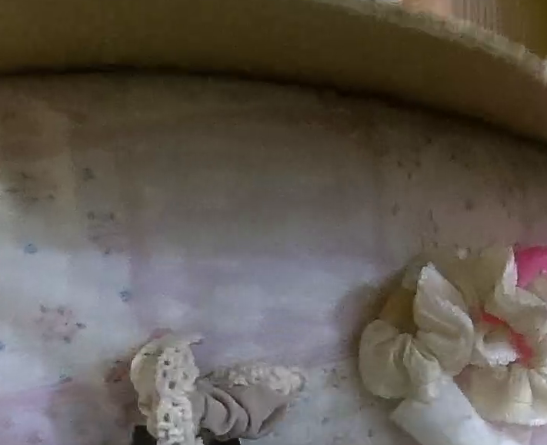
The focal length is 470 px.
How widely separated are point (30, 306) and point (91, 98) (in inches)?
1.84

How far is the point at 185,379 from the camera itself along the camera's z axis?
0.088 m

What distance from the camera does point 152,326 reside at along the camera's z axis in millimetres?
91

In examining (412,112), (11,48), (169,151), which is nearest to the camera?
(11,48)

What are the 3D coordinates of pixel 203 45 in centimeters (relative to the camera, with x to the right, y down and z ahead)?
(-1.2, -3.4, 8.5)

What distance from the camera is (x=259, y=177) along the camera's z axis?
4.12 inches

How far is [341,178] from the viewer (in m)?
0.111

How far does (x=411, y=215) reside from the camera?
0.115 meters

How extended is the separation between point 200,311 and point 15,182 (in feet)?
0.155

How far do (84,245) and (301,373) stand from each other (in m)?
0.054

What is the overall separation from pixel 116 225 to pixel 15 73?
44 mm

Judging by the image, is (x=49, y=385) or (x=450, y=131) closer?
(x=49, y=385)

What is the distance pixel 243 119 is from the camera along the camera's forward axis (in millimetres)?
106

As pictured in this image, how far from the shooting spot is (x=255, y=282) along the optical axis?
0.100 metres

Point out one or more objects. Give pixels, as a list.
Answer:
- cream scrunchie [466, 339]

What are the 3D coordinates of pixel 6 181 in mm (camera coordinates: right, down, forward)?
(-54, -10, 86)

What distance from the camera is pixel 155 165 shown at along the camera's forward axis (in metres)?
0.098

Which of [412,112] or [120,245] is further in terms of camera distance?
[412,112]
